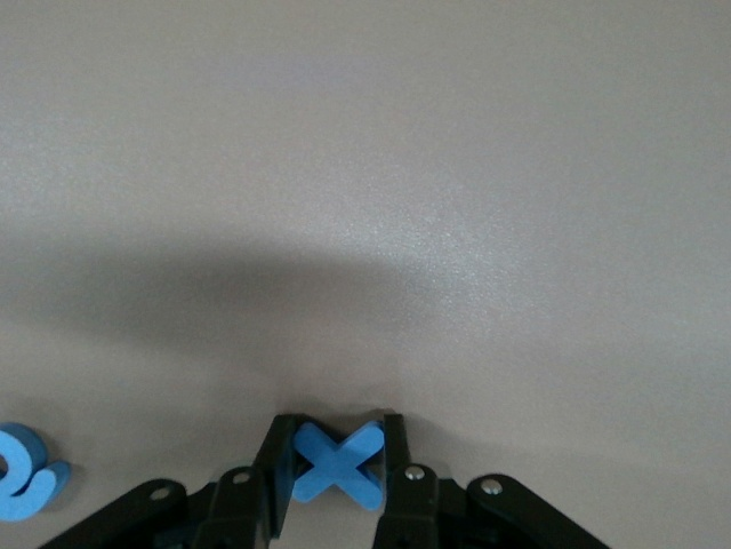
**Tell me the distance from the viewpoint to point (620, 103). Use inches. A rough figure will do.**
Looks like 6 in.

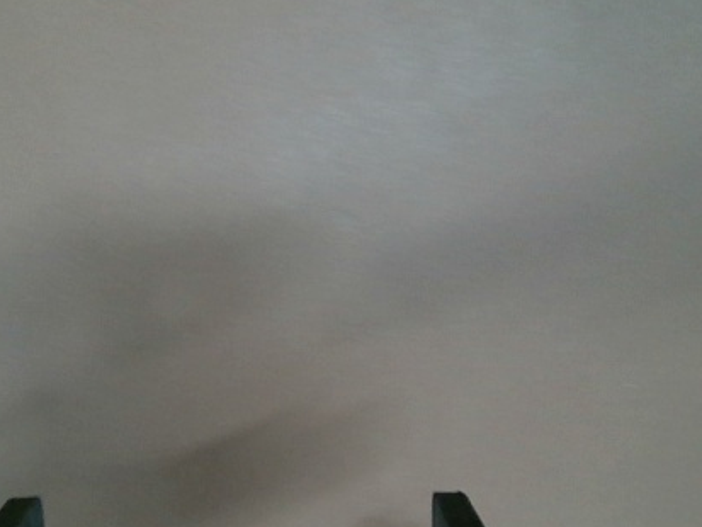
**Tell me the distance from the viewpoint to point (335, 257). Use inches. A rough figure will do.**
Looks like 10 in.

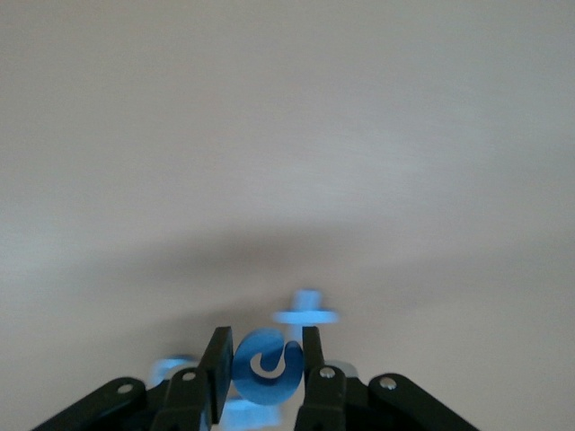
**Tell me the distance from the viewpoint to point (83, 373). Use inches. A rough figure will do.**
Looks like 10 in.

